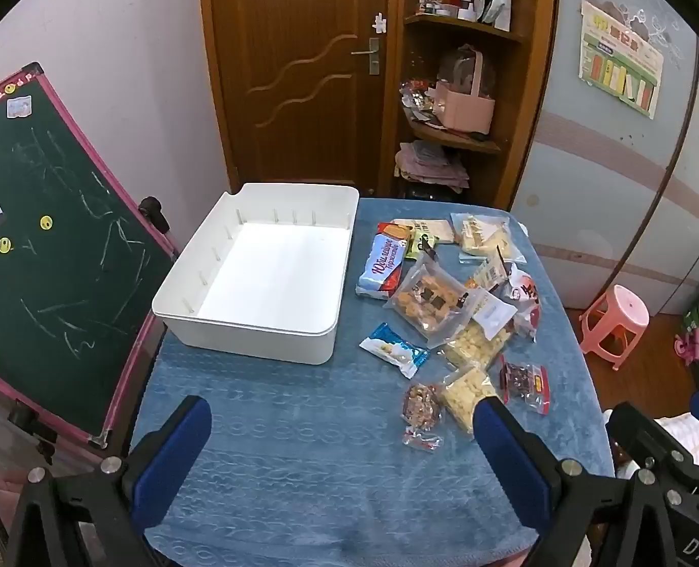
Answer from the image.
Which one is more distant from the lens: the point at <136, 83> or the point at <188, 207>? That's the point at <188, 207>.
More than 90 cm between the camera and the point at <350, 213>? (Y/N) N.
Give me the range from the camera to the point at <558, 148>. [centimetres] About 80 cm from the camera.
From the viewpoint of this shot, is the point at <501, 218> under 24 cm away? (Y/N) N.
Which of the point at <304, 159> or the point at <455, 197> is the shorter distance from the camera? The nearer one is the point at <455, 197>.
